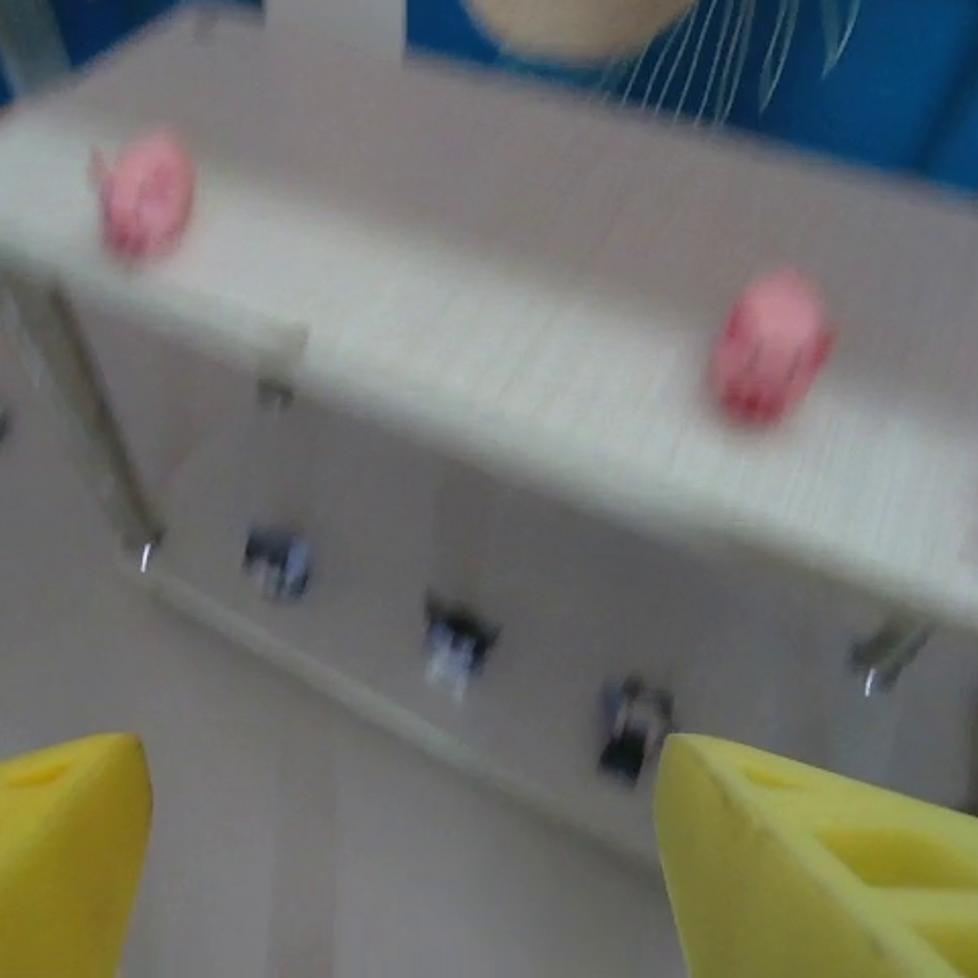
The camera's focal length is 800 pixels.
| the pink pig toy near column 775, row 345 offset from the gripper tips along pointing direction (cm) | 16 |
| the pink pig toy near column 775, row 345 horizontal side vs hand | right |
